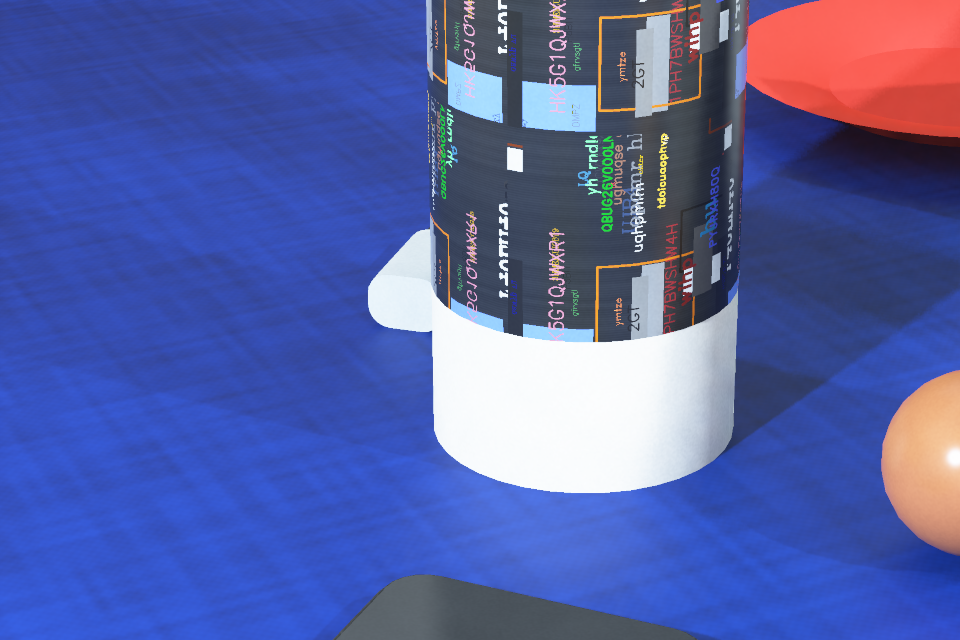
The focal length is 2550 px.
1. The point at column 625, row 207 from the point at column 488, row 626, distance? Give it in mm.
~105 millimetres.
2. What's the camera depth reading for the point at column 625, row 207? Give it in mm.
~583 millimetres.
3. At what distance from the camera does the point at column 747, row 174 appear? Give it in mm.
~805 millimetres.
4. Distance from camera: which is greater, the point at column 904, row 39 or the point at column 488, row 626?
The point at column 904, row 39.
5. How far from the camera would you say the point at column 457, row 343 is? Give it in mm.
~615 millimetres.
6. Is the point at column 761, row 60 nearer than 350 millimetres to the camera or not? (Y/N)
N.
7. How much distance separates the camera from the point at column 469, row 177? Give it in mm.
~593 millimetres.
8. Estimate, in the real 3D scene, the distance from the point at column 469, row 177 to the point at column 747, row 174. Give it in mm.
~230 millimetres.
